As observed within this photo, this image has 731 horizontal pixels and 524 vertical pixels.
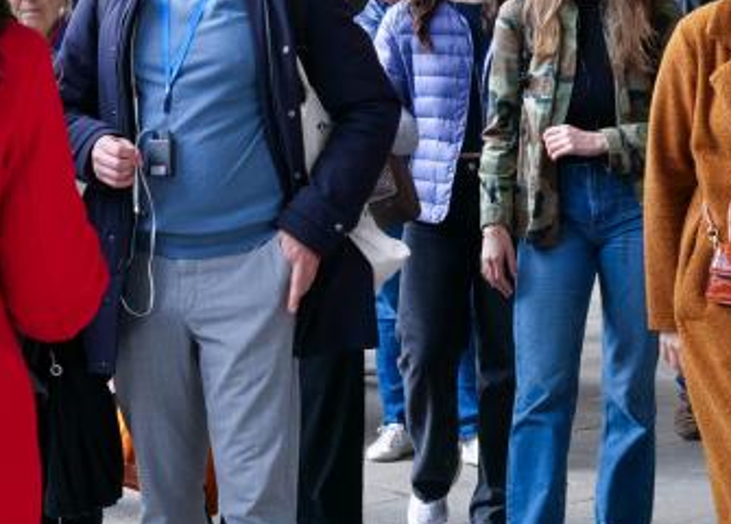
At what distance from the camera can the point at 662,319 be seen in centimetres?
435

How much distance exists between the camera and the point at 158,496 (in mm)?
4322

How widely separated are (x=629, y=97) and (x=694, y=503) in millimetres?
1515

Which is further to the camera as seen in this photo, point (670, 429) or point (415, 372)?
point (670, 429)

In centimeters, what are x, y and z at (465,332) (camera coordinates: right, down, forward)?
(25, 18, 591)

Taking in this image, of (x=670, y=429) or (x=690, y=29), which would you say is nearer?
(x=690, y=29)

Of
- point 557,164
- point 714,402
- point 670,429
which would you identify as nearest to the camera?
point 714,402

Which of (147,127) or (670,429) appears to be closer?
(147,127)

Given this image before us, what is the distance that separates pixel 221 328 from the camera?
420 centimetres

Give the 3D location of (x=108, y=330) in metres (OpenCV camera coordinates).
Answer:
(-0.46, 0.12, 4.19)

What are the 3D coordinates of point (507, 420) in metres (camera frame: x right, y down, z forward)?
(0.35, 0.39, 5.85)

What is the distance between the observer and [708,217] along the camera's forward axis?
420cm

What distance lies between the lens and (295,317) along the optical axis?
4303mm

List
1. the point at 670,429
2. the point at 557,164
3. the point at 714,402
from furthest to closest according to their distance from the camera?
1. the point at 670,429
2. the point at 557,164
3. the point at 714,402

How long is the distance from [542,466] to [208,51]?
1542 millimetres

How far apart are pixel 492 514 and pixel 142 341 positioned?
177cm

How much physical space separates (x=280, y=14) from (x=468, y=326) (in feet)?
6.24

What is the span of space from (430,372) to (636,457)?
61 cm

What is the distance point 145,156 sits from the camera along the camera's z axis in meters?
4.19

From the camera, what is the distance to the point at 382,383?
7.34 meters

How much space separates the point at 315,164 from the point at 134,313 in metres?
0.42

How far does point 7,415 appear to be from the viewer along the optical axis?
277cm

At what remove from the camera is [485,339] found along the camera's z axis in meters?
5.83
